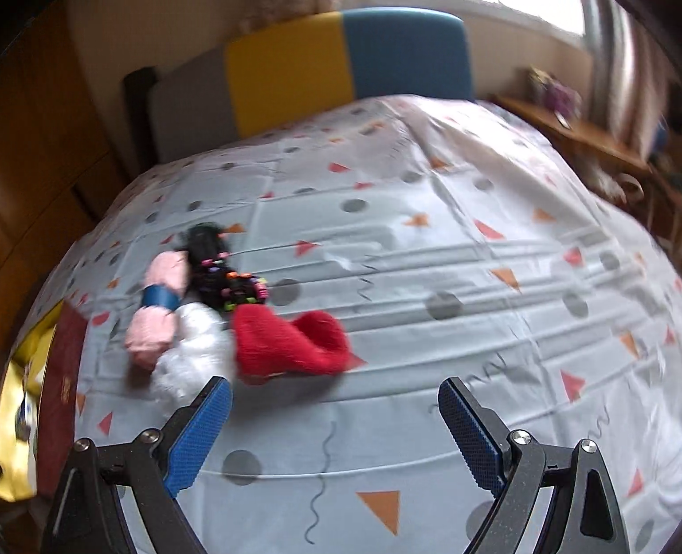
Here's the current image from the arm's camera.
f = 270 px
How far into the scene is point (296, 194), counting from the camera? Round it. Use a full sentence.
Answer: Point (296, 194) is at a depth of 37 centimeters.
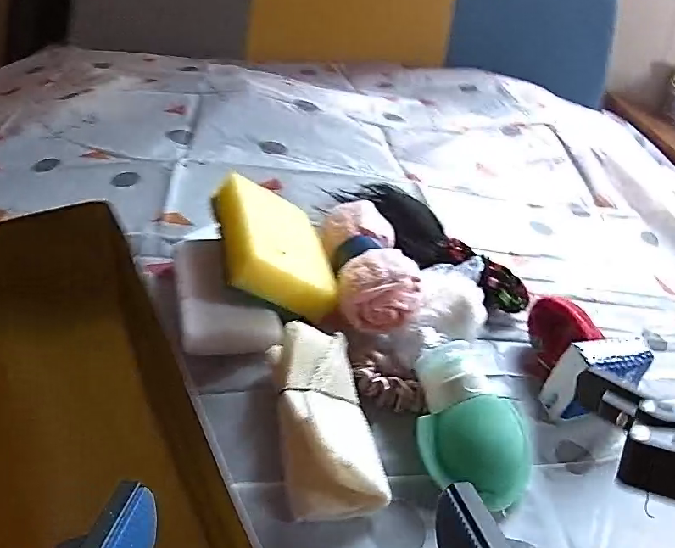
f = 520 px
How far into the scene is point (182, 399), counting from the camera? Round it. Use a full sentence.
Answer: Point (182, 399) is at a depth of 21 centimeters.
